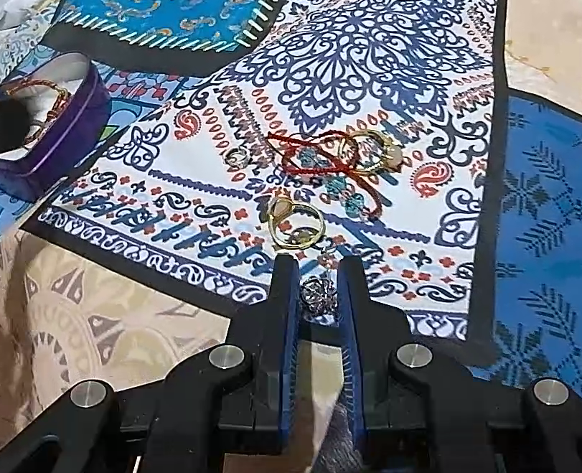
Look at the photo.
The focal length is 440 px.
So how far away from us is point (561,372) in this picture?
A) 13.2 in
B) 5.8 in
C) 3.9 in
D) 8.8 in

C

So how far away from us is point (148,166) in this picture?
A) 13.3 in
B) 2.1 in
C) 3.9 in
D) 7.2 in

D

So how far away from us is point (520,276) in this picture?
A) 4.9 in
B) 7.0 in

A

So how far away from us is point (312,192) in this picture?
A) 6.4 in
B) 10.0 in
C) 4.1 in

A

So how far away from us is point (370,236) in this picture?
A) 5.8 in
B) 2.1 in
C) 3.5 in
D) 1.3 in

A

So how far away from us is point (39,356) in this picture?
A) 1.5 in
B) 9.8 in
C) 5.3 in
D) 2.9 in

C

